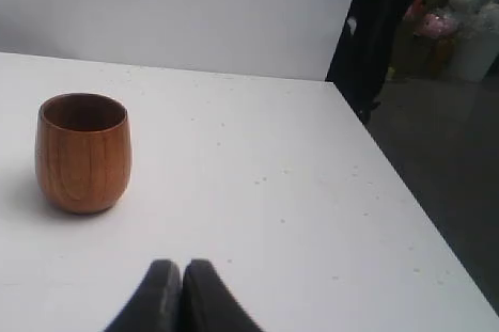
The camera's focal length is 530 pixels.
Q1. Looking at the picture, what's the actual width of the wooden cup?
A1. about 2.8 inches

